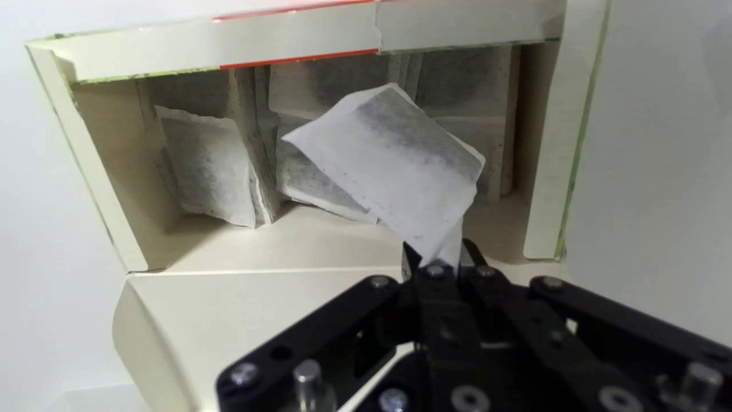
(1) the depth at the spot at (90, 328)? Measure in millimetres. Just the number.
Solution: 432
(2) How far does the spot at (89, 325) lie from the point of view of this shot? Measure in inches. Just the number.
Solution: 16.9
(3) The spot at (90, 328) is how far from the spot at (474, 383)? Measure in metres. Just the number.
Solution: 0.477
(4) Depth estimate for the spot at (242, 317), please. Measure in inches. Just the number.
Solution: 10.2
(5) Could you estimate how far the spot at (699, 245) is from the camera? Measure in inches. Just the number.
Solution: 13.7
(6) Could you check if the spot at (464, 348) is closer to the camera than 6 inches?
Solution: Yes
